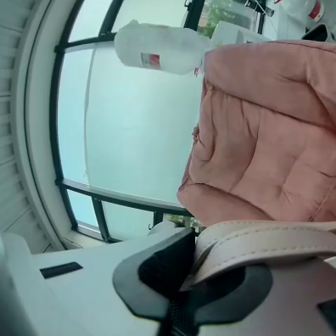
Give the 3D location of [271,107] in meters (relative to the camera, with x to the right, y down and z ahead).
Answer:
(0.295, -0.183, 0.280)

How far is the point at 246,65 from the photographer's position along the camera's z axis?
0.246 metres

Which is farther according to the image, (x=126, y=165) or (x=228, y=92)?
(x=126, y=165)

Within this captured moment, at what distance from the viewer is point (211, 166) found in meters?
0.483

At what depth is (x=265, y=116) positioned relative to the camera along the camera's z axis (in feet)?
1.026

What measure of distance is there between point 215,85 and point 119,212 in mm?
1889

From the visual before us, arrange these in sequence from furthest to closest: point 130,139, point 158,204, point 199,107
point 158,204
point 130,139
point 199,107

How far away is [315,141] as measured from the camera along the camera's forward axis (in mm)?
214

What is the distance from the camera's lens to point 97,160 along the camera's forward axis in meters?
1.572

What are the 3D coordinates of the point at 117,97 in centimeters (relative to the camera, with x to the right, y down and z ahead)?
(-54.4, -70.9, 125.1)

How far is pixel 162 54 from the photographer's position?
1.815 ft

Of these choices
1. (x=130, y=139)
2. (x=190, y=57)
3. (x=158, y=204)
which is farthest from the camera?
(x=158, y=204)

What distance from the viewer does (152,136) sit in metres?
1.336

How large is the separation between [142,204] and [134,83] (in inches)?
52.68

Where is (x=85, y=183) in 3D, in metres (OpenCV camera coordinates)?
(-1.174, 0.206, 1.759)

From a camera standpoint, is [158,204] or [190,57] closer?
[190,57]

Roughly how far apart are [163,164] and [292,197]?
1.222 m

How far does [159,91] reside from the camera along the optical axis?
1158 mm

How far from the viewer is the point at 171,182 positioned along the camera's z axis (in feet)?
4.919

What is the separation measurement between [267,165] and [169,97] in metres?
1.099

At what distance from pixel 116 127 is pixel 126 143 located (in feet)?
0.690

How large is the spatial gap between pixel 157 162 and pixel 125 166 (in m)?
0.397

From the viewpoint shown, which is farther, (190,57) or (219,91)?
(190,57)
